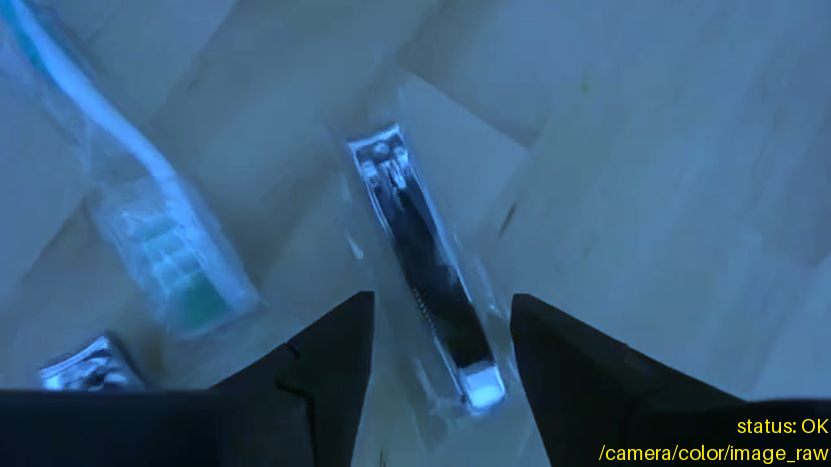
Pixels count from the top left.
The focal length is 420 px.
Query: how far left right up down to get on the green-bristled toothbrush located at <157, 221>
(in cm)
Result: Left 7.3 cm / up 2.3 cm.
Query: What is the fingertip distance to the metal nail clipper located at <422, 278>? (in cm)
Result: 1.1 cm.
